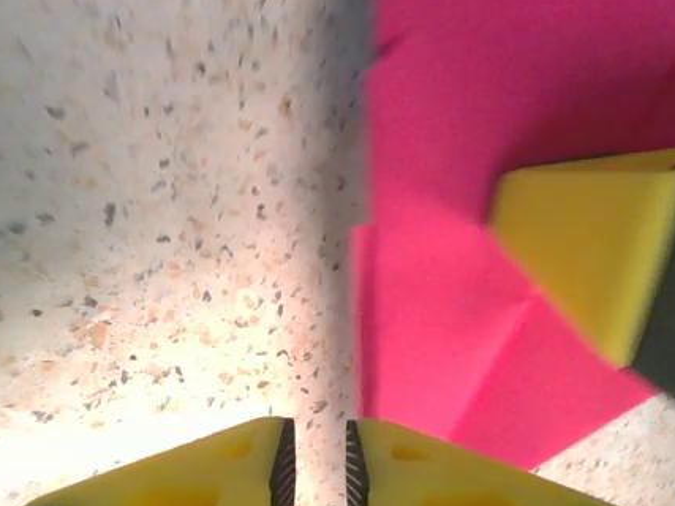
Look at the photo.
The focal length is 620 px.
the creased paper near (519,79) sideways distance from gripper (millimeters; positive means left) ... -41
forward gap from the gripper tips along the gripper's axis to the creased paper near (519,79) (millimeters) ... 63
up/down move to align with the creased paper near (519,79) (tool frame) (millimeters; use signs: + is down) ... -40
